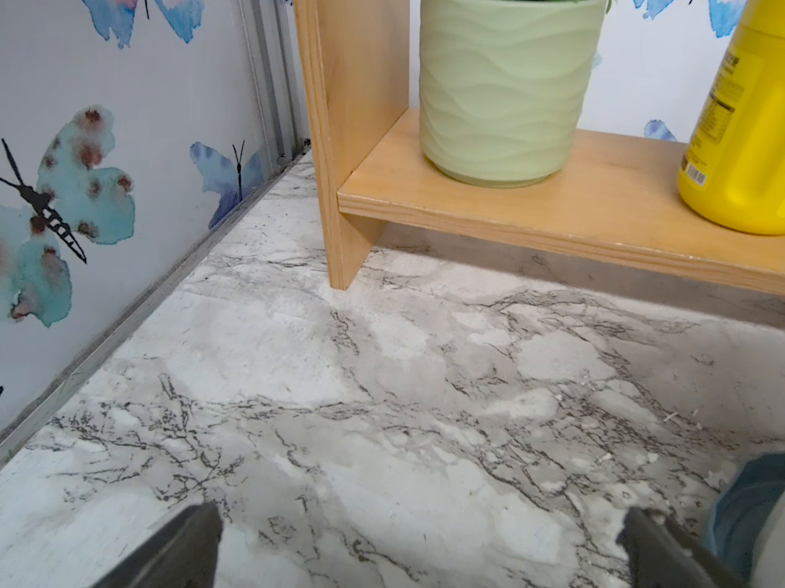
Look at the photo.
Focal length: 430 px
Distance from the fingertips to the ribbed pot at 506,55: 7.9 in.
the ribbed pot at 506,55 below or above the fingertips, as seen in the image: Above.
